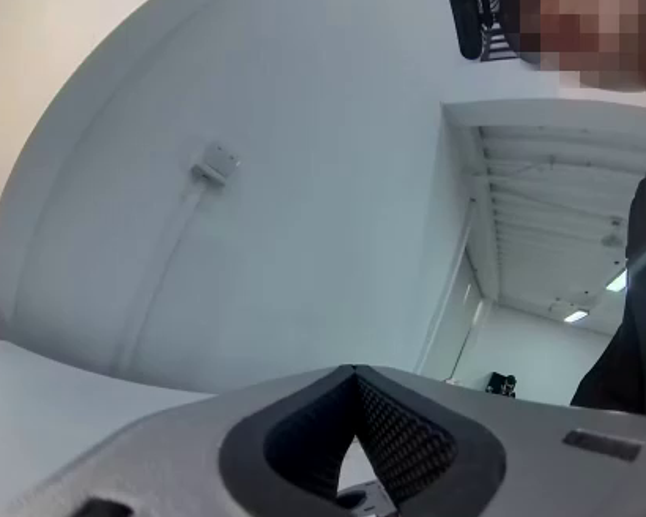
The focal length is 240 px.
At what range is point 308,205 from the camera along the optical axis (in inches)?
28.96

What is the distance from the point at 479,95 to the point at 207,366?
69.02 inches

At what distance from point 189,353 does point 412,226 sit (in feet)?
3.721

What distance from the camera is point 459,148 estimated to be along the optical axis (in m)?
1.470

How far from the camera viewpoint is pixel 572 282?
7.372 feet

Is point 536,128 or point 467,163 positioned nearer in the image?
point 536,128

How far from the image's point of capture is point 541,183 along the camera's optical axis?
4.700 feet

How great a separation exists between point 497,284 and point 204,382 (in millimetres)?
4528

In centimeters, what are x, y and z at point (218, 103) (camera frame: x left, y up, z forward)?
(25.6, 36.3, 48.7)

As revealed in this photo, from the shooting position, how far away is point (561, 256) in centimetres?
199.2

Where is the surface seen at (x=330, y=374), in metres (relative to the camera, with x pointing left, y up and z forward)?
(-0.002, -0.052, 0.101)

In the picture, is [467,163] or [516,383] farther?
[516,383]

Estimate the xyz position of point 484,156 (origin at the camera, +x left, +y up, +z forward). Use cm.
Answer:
(-130.2, 83.6, 158.0)

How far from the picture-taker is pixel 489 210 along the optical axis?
2048mm

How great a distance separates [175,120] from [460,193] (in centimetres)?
189.2

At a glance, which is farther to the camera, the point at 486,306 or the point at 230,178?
the point at 486,306

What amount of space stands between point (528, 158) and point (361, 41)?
1.551 m

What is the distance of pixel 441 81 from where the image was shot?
114.6cm

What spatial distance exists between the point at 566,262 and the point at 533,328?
7.348ft

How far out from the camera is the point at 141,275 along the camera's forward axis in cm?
46.8

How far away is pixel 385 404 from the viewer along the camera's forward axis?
0.082 meters

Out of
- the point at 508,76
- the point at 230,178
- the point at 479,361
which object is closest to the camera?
the point at 230,178

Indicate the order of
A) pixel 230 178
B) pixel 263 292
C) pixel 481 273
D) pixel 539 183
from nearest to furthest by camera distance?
pixel 230 178 → pixel 263 292 → pixel 539 183 → pixel 481 273
